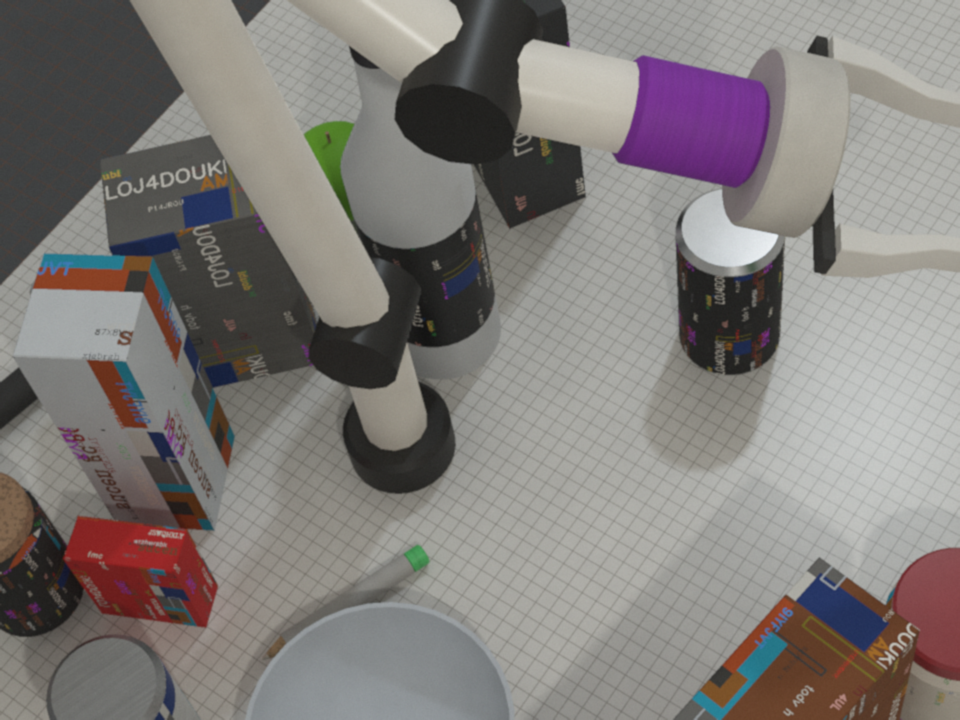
> i need the depth for the marker at (359, 593)
Answer in cm. Just the number.
111.0
> i need the depth for the box at (210, 258)
Answer in cm. Just the number.
110.1
> i need the depth for the point at (146, 440)
Answer in cm. Just the number.
106.4
> i need the depth for the point at (361, 606)
Answer in cm. Just the number.
106.4
> i need the depth for the point at (229, 262)
Answer in cm. Just the number.
110.8
> i need the depth for the point at (496, 665)
Answer in cm. Just the number.
103.5
> camera to the point at (247, 362) distance pls
Answer in cm. Just the number.
120.1
> Distance, the marker at (359, 593) to the box at (210, 258) (cm)? Just the number.
22.4
